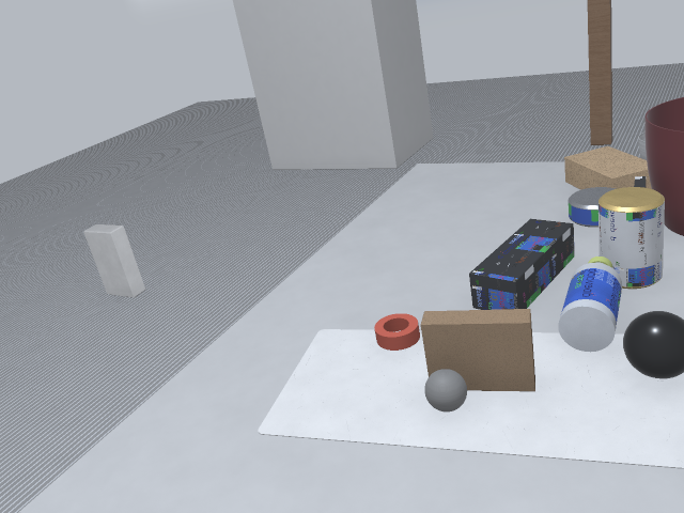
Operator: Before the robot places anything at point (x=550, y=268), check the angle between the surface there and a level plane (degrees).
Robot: around 90 degrees
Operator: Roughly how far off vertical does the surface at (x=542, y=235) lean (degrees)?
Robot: around 90 degrees
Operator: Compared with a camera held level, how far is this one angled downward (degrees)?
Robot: around 24 degrees
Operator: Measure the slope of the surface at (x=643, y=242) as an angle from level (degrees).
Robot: around 90 degrees
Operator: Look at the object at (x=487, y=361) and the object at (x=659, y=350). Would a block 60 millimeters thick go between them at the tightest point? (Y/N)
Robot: Y
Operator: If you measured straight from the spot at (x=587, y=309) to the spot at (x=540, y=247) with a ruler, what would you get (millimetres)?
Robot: around 169 millimeters
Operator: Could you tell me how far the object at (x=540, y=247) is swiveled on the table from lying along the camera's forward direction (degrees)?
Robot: around 44 degrees
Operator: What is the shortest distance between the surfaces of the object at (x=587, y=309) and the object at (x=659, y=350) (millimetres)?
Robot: around 16 millimeters
